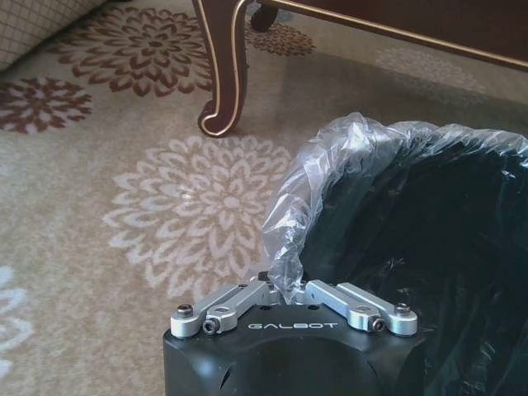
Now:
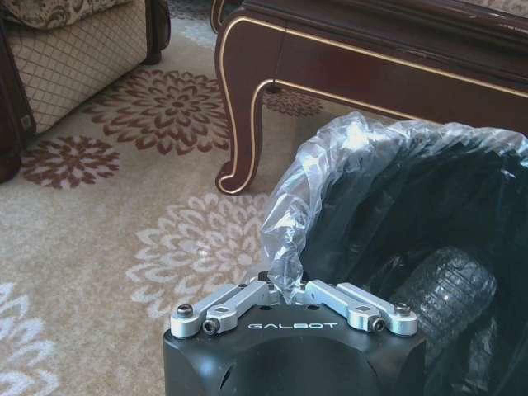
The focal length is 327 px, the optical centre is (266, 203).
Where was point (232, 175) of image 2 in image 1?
[215, 116]
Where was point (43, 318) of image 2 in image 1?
[12, 266]
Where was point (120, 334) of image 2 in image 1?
[98, 280]
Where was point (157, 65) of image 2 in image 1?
[131, 2]
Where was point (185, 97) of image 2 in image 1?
[163, 36]
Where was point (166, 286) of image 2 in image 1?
[147, 231]
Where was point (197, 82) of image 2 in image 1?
[176, 20]
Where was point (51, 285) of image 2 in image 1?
[20, 232]
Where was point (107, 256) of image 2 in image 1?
[81, 202]
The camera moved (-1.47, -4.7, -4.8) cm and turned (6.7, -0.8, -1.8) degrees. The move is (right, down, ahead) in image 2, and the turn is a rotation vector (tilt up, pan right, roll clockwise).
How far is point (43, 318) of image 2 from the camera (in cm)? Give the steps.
Match in image 1: (12, 266)
Lens distortion: small
With the camera's turn undone = (12, 266) rotated by (-6.7, 0.8, 1.8) degrees = (10, 298)
Shift in x = 10 - 43 = -33 px
Pixels from centre = 10 - 266 = -256 px
Depth = (focal length · move right - pixels from centre · move ahead) / shift = (327 · (-1.47) - (-256) · (-4.8)) / (-33) = (-480.69 - 1228.8) / (-33) = -1709.49 / (-33) = 51.8 cm
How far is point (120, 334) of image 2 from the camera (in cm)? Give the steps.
Match in image 1: (98, 280)
Lens distortion: small
With the camera's turn undone = (98, 280) rotated by (-6.7, 0.8, 1.8) degrees = (95, 315)
Shift in x = 95 - 120 = -25 px
Pixels from centre = 95 - 266 = -171 px
Depth = (focal length · move right - pixels from centre · move ahead) / shift = (327 · (-1.47) - (-171) · (-4.8)) / (-25) = (-480.69 - 820.8) / (-25) = -1301.49 / (-25) = 52.1 cm
